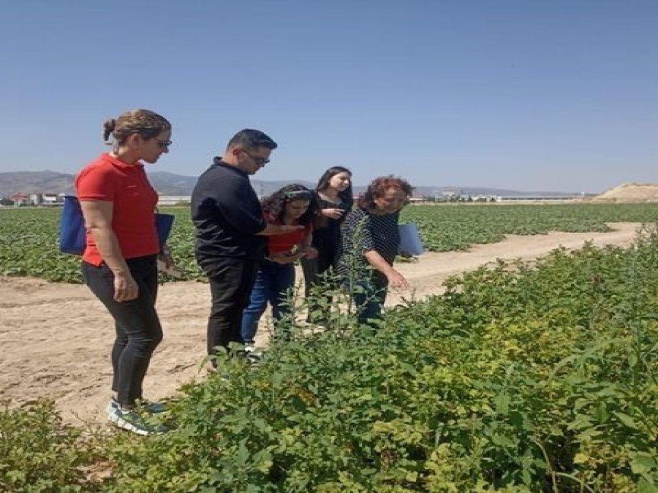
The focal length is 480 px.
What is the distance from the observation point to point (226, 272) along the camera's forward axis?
3.46 meters

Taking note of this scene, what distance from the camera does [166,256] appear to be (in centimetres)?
380

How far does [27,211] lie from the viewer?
154 feet

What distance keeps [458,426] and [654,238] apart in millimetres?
5957

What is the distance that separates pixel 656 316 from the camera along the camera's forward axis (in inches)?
122

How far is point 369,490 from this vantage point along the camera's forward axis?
1.80 meters

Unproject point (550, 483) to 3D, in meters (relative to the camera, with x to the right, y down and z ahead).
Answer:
(1.01, 1.08, 2.18)

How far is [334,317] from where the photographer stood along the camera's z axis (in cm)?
269

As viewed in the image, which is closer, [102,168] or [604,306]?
[102,168]

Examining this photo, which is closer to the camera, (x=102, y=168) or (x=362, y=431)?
(x=362, y=431)

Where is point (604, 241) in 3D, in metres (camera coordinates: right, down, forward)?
(10.87, -0.20, 18.80)

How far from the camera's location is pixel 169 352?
522 cm

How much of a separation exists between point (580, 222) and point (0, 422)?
28.9m

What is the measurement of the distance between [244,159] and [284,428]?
6.55 feet

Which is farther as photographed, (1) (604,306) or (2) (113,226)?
(1) (604,306)

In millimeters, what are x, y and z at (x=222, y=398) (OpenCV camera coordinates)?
(-477, 684, 2176)

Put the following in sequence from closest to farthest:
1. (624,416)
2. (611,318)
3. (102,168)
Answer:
(624,416)
(102,168)
(611,318)

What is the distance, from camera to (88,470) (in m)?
2.70

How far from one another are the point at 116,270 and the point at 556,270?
429 centimetres

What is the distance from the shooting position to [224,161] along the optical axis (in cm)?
351

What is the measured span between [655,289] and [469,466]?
355 cm

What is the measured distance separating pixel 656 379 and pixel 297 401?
5.60 feet

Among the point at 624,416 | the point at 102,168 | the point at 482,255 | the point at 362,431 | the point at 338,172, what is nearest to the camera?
the point at 624,416
